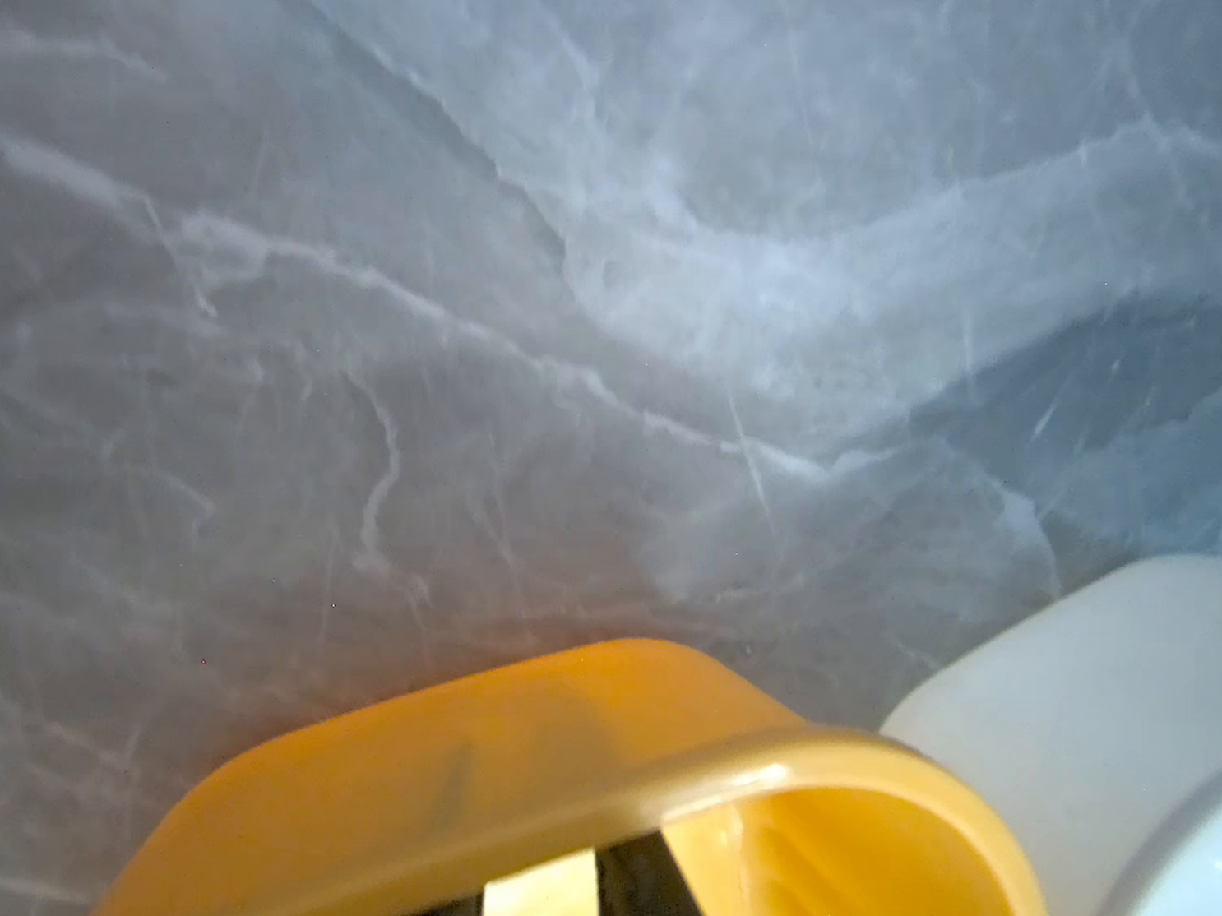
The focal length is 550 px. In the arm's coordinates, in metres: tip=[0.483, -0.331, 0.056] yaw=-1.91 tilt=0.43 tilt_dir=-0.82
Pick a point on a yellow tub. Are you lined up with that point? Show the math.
Yellow tub: pixel (460, 792)
Spot straight below the gripper: (505, 688)
Offset right in the picture: about -0.014 m
Offset up in the picture: about 0.009 m (measured parallel to the ground, though from here the point appears below the landing spot)
Picture right, in the arm's axes = (cos(yaw), sin(yaw)) = (cos(-1.91), sin(-1.91)) = (-0.333, -0.943)
Picture up, in the arm's axes = (-sin(yaw), cos(yaw)) = (0.943, -0.333)
Move = offset right * picture right + offset up * picture up = -0.014 * (-0.333, -0.943) + 0.009 * (0.943, -0.333) = (0.013, 0.010) m
New position = tip + move = (0.483, -0.331) + (0.013, 0.010) = (0.496, -0.321) m
Distance to move = sqrt(0.013^2 + 0.010^2) = 0.016 m
Lined up (within 0.02 m)? 0.016 < 0.02, so yes
